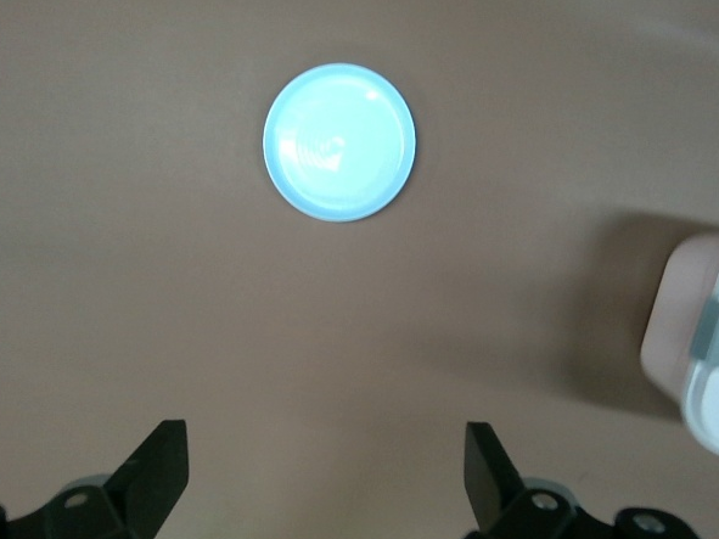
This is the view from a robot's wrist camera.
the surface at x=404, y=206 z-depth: 0.594 meters.
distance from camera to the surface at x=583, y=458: 0.633 meters.
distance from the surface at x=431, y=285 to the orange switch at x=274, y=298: Orange switch not found.
